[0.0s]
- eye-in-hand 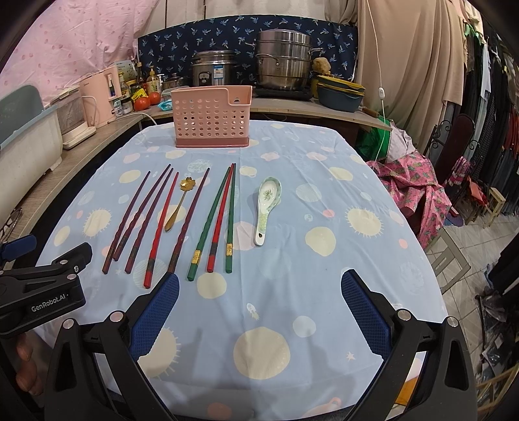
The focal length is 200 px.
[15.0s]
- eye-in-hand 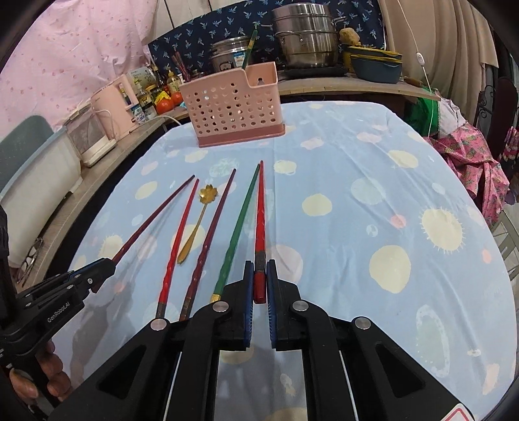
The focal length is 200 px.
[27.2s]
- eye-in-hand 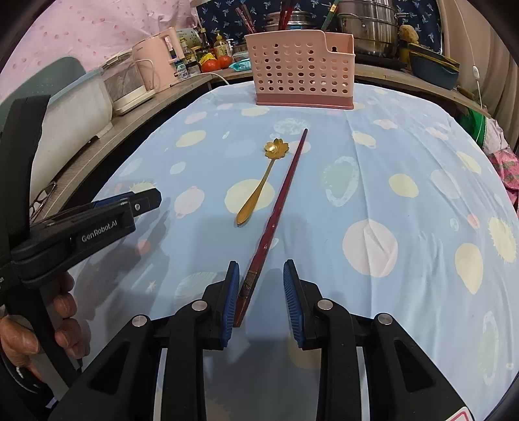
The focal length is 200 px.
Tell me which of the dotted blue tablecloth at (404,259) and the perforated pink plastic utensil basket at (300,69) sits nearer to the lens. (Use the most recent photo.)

dotted blue tablecloth

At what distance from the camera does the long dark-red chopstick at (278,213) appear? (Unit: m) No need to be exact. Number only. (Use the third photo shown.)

0.17

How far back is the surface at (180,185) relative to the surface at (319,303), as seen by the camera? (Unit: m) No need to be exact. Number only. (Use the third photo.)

0.14

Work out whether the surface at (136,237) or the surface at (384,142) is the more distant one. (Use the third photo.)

surface at (384,142)

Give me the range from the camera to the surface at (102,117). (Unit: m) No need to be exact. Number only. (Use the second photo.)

0.52

